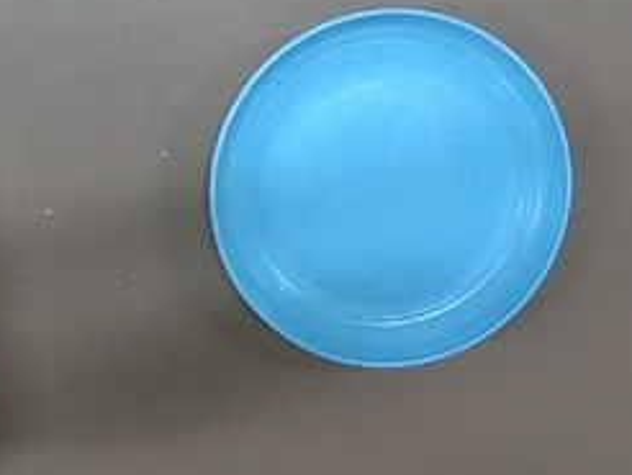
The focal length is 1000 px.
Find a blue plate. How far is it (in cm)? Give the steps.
Position in the image: (394, 168)
Edges: (211, 188), (571, 188)
Apparent size = 571 − 211 = 360 px
Real size ≈ 19.8 cm
Depth = focal length × real size / apparent size = 1000 × 19.8 / 360 = 55.0 cm
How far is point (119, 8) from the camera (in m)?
0.54
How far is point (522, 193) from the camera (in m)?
0.56
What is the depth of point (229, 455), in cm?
59.1
